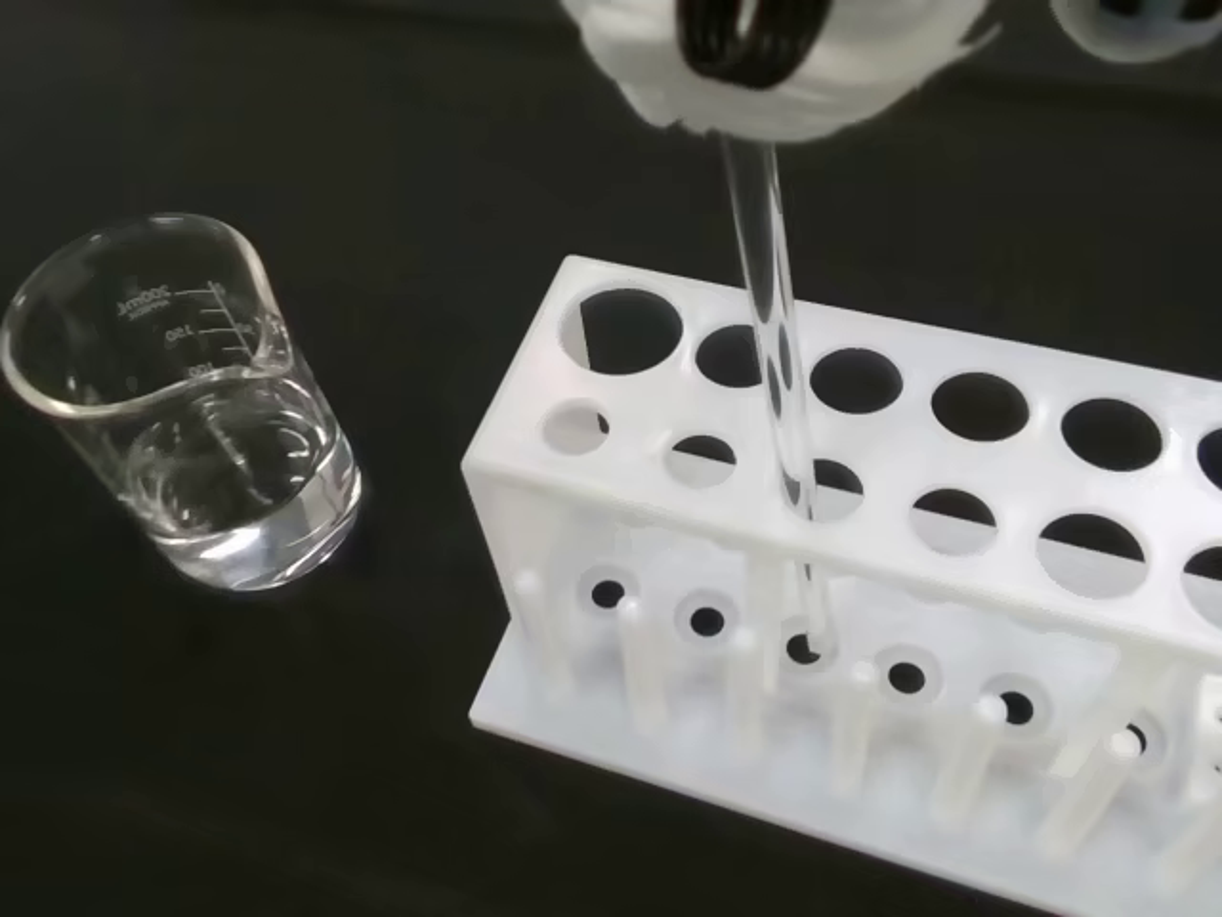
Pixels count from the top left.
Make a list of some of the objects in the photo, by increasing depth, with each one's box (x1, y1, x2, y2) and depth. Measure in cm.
1. white test tube rack: [464, 258, 1222, 917]; 33.9 cm
2. glass beaker: [0, 214, 361, 590]; 34.8 cm

